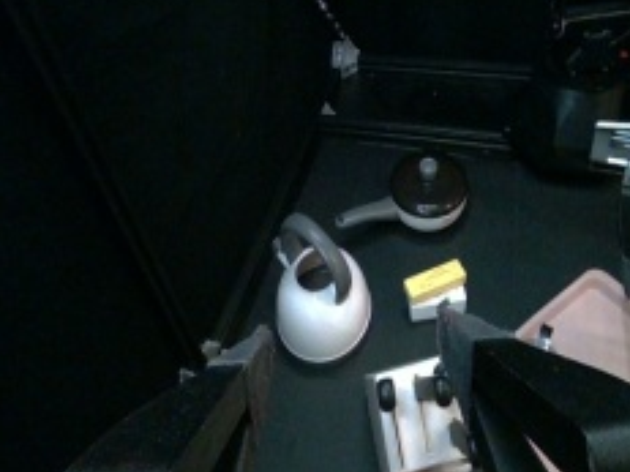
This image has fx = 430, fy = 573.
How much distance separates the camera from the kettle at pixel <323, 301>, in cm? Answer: 49.3 cm.
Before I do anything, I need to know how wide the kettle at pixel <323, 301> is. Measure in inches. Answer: 4.2 in.
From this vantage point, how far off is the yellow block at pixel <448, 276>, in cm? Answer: 52.6 cm.
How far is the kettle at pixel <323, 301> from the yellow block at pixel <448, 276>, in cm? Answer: 15.9 cm.
